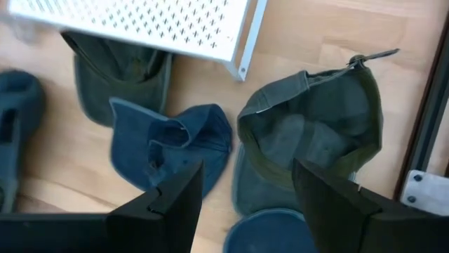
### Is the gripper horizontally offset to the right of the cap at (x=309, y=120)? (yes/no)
no

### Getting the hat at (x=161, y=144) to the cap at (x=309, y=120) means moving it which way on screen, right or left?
right

